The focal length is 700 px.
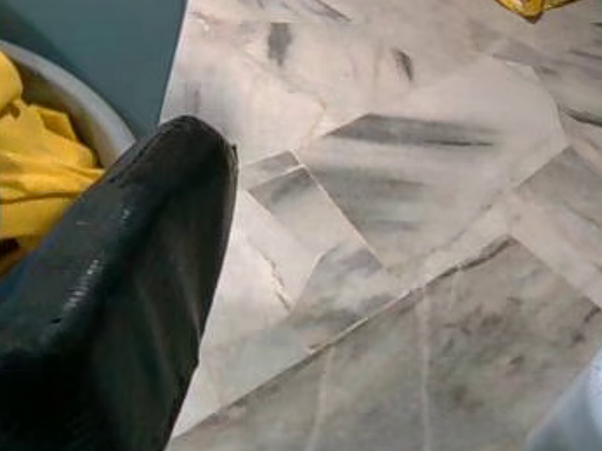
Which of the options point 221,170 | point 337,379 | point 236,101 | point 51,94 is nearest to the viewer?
point 221,170

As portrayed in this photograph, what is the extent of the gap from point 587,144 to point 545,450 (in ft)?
4.287

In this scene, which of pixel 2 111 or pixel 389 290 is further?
pixel 389 290

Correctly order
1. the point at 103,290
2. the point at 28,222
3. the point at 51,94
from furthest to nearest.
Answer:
the point at 51,94 → the point at 28,222 → the point at 103,290

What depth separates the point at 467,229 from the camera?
1162 mm

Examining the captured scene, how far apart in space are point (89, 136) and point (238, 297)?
25.13 inches

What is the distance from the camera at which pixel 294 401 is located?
3.026ft

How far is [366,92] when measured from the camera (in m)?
1.349

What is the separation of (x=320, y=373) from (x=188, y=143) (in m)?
0.887

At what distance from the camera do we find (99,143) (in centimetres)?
38.3

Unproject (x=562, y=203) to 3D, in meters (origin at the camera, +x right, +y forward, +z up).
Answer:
(0.479, 1.245, 0.038)

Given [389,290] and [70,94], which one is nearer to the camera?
[70,94]

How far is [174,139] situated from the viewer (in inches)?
3.59

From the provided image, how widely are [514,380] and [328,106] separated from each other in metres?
0.594

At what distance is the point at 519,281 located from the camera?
43.61 inches

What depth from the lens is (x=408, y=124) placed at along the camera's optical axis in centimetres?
131.4

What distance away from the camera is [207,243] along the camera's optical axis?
9.2cm

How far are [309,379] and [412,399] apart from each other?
13.8 centimetres

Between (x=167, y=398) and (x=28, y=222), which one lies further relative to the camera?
(x=28, y=222)

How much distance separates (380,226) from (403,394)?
0.951 feet

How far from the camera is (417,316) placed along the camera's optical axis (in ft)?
3.385

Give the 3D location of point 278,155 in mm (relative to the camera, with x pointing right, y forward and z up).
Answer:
(-36, 1198, 119)

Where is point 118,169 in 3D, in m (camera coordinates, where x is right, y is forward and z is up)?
(-0.022, 0.088, 0.007)
